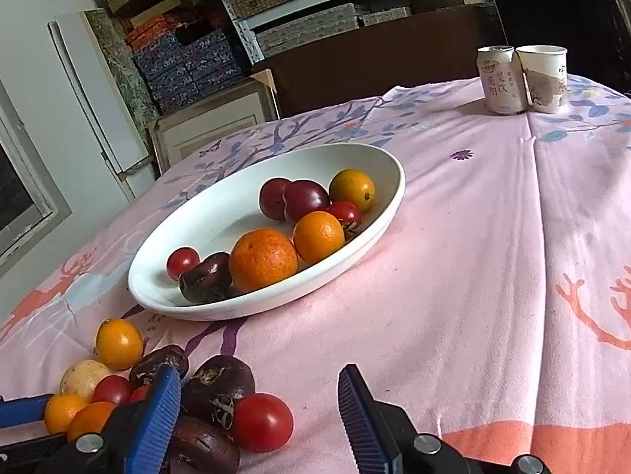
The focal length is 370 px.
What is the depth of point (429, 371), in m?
0.162
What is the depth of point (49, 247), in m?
1.274
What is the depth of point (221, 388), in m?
0.177
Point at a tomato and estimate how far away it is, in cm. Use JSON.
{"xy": [261, 421], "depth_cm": 15.4}
